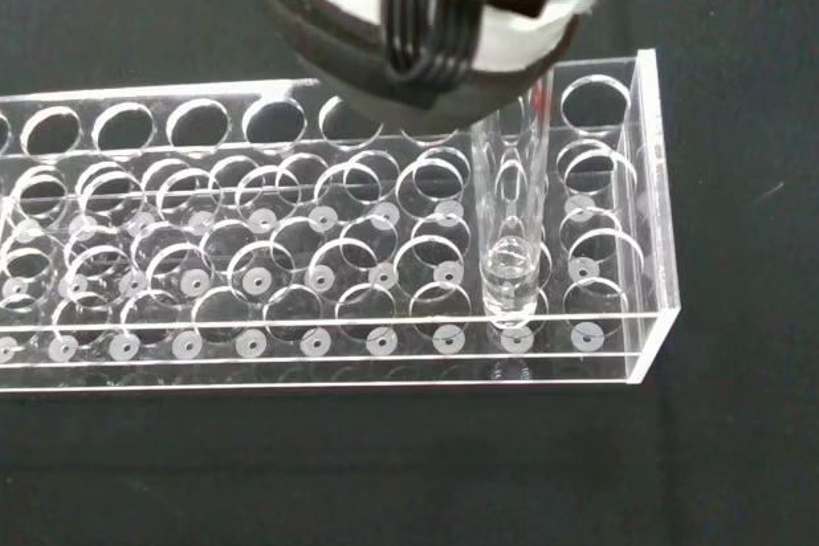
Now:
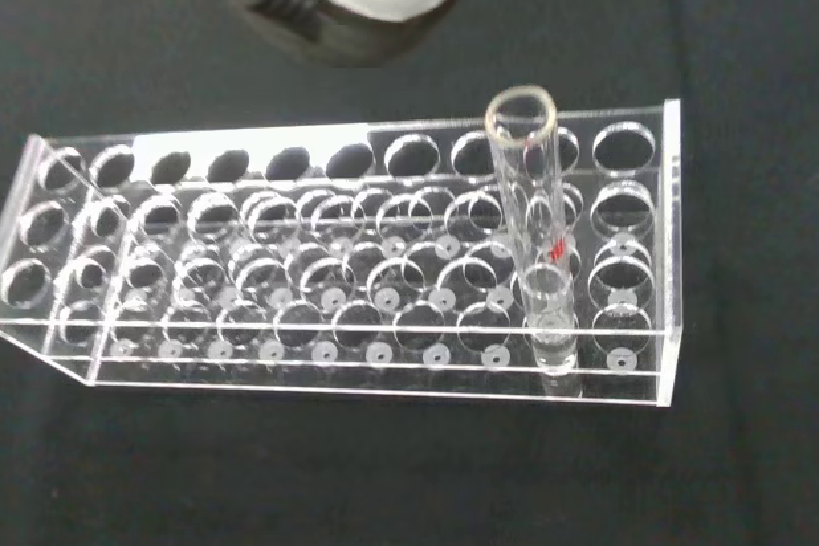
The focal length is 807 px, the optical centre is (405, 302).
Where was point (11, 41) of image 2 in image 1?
out of view
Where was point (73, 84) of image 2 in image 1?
out of view
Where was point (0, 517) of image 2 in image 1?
out of view
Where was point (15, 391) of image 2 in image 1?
out of view
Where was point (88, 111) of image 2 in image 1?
out of view
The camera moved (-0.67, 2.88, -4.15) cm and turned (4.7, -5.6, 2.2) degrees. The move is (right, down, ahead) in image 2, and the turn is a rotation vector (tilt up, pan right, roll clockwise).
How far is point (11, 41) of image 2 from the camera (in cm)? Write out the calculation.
Match in image 1: out of view, so can't triangulate
Depth ≈ 47.1 cm
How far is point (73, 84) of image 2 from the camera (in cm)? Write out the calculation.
Match in image 1: out of view, so can't triangulate
Depth ≈ 44.4 cm
